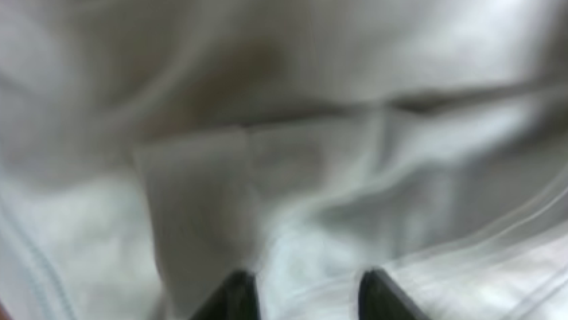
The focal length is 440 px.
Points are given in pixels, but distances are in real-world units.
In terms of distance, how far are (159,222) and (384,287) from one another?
0.235 ft

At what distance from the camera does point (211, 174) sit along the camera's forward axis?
12.4cm

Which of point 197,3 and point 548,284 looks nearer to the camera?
point 197,3

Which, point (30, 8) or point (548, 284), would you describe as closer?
point (30, 8)

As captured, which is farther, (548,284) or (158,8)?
(548,284)

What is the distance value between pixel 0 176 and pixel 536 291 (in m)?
0.163

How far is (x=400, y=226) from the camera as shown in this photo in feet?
0.427

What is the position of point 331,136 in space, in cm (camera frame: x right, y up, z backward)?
(1.3, 0.7, -12.2)

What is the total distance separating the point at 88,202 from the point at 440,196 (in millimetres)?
102

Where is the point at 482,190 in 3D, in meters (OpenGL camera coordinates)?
(0.060, -0.009, -0.128)

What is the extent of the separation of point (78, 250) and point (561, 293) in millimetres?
148

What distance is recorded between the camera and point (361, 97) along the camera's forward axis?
0.120 m

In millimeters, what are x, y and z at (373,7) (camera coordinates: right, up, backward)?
(24, 41, -115)

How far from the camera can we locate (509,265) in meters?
0.134

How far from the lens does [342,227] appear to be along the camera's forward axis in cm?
12.9

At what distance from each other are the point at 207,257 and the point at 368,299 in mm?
59

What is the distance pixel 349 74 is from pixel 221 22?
0.122 ft

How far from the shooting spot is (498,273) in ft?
0.441

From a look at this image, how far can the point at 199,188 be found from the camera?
0.411 ft

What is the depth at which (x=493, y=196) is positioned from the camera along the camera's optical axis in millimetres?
129

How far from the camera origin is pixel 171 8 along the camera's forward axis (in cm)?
11.5
